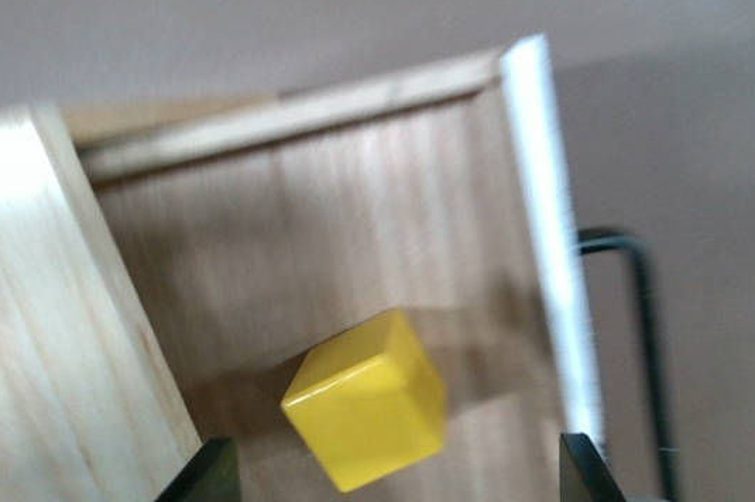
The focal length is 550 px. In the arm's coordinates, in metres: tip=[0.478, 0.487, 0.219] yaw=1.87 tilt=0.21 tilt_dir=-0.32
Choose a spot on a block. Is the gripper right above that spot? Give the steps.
Block: at (366, 399)
Spot straight below the gripper: (436, 308)
Error right in the image ≈ -0.021 m
Error up in the image ≈ -0.012 m
Image right, in the arm's axes = (cos(yaw), sin(yaw)) = (cos(1.87), sin(1.87)) = (-0.295, 0.956)
Image up, in the arm's axes = (-sin(yaw), cos(yaw)) = (-0.956, -0.295)
Move = error right * image right + error up * image up = -0.021 * (-0.295, 0.956) + (-0.012) * (-0.956, -0.295) = (0.018, -0.017) m
Goal = tip + move = (0.478, 0.487) + (0.018, -0.017) = (0.496, 0.470) m
Distance to move = sqrt(0.018^2 + (-0.017)^2) = 0.025 m
Lined up (within 0.02 m)? 0.025 >= 0.02, so no
